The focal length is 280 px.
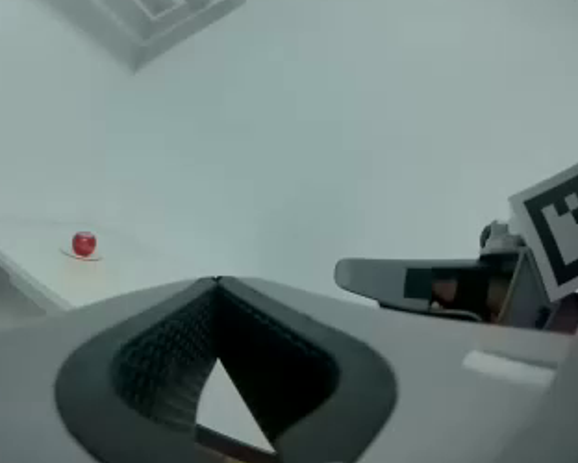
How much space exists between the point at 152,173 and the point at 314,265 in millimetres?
788

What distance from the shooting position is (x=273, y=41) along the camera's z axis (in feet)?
3.431

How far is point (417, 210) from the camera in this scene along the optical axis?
1.001 m

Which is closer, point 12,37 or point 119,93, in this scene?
point 12,37

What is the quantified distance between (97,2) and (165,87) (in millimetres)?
512

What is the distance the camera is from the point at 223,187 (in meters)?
1.090

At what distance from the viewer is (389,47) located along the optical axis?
985 millimetres

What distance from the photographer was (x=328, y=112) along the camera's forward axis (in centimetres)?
102.7

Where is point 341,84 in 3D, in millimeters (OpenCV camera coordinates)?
(232, -564, 1016)

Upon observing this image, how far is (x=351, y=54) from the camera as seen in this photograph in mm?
1007

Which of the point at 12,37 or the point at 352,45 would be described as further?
the point at 352,45

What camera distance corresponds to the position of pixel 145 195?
3.734ft

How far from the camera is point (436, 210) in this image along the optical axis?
993 millimetres

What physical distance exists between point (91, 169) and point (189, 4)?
95.7 centimetres

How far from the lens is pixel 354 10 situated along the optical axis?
995mm

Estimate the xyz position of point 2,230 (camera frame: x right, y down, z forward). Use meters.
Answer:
(-0.941, 0.071, 0.661)

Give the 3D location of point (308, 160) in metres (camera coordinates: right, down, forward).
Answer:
(0.079, -0.263, 1.044)

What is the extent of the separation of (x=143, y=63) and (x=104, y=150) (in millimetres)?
501

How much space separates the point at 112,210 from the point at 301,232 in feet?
2.880

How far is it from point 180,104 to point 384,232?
1008 millimetres

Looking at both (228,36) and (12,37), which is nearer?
(12,37)
